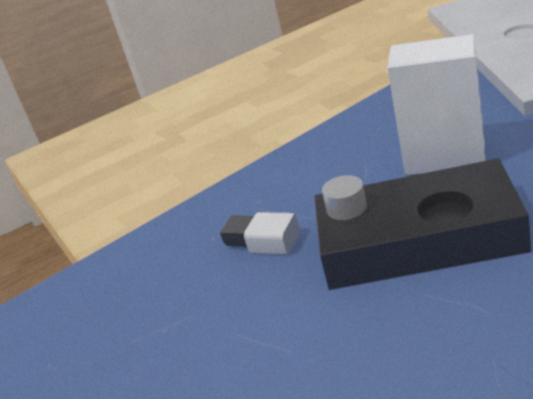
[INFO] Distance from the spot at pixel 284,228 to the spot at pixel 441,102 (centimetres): 12 centimeters
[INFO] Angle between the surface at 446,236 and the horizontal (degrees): 89 deg
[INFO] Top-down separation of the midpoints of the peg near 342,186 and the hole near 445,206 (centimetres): 6 centimeters
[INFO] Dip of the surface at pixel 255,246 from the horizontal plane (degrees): 89 deg
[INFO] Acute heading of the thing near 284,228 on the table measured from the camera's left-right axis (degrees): 21 deg
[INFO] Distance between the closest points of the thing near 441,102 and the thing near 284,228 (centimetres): 8 centimeters
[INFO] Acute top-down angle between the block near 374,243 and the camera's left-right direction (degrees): 0 deg
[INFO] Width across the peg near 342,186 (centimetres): 2 centimeters
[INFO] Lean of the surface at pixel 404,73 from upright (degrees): 0 deg
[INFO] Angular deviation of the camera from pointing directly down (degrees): 59 deg
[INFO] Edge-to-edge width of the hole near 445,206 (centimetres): 3 centimeters
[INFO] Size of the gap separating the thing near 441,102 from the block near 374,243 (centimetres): 3 centimeters
